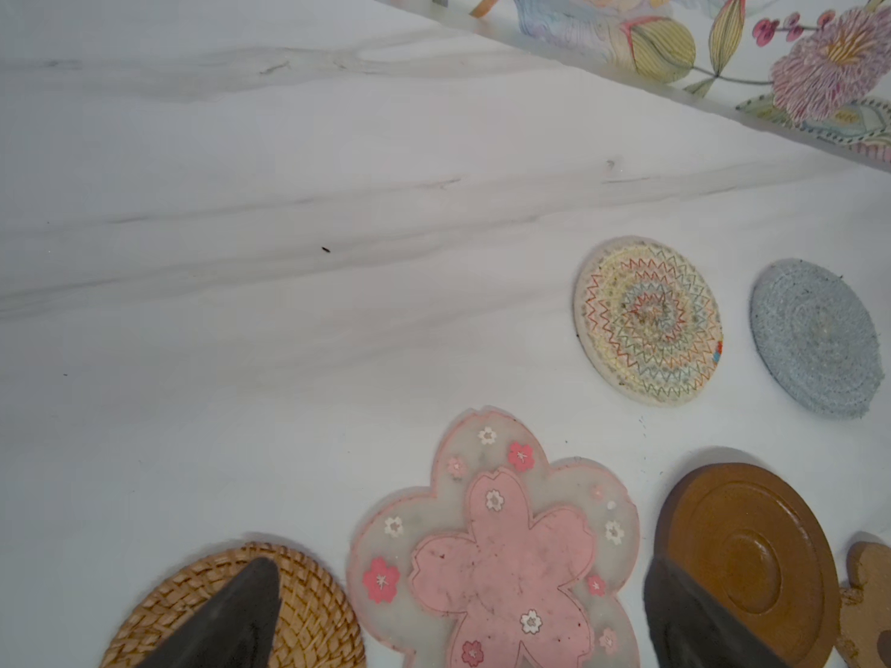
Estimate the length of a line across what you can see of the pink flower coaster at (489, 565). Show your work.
Actual size ≈ 15.0 cm
Edges: (348, 566), (633, 566)
Size in pixels = 633 − 348 = 285 px
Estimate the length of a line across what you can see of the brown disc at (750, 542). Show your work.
Actual size ≈ 11.2 cm
Edges: (679, 482), (838, 617)
Size in pixels = √((838 − 679)² + (617 − 482)²) = 209 px
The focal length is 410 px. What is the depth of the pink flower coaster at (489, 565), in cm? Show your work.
Distance from the camera = focal length × actual size ÷ size in pixels = 410 × 15.0 ÷ 285 = 21.6 cm
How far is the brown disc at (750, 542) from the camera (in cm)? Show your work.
Distance from the camera = focal length × actual size ÷ size in pixels = 410 × 11.2 ÷ 209 = 22.0 cm
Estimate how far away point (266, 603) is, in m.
0.090
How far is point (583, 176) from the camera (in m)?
0.288
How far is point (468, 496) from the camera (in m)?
0.213
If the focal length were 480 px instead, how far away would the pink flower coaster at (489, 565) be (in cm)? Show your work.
Distance from the camera = focal length × actual size ÷ size in pixels = 480 × 15.0 ÷ 285 = 25.3 cm
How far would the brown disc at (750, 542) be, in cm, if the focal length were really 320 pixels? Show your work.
Distance from the camera = focal length × actual size ÷ size in pixels = 320 × 11.2 ÷ 209 = 17.1 cm
